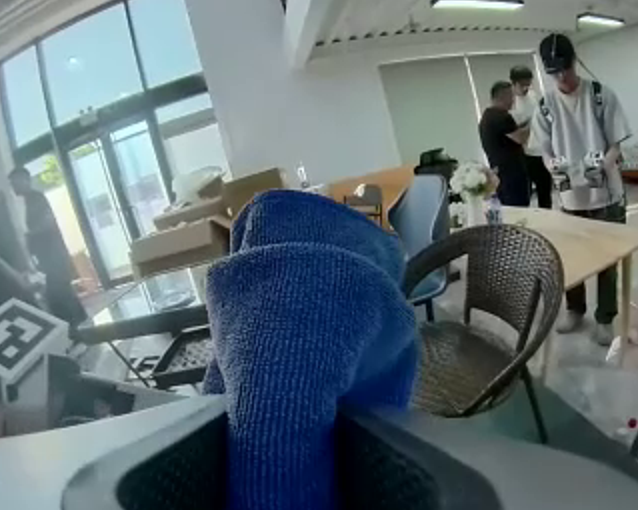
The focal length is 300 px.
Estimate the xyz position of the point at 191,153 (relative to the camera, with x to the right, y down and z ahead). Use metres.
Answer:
(-1.831, -1.479, 3.972)

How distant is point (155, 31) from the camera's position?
3.376 metres

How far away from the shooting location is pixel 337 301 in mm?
92

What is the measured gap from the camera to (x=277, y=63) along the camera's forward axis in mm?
3634

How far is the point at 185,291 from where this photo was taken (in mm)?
1023

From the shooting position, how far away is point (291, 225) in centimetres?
10.1

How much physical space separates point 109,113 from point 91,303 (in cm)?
281.4

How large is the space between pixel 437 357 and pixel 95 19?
5840 mm

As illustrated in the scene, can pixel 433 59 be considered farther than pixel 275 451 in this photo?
Yes

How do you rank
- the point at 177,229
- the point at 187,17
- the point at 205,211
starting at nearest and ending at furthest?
the point at 177,229 < the point at 205,211 < the point at 187,17

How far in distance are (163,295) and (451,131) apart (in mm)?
4764

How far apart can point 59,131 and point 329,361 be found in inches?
217.37

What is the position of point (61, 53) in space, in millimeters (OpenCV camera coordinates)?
(-3927, -3159, 3133)

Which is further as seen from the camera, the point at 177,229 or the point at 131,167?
the point at 131,167

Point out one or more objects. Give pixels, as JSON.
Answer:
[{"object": "cloth", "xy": [305, 323]}]

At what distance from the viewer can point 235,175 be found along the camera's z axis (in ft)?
12.840

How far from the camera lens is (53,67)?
10.363 ft

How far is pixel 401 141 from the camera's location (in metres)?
4.278
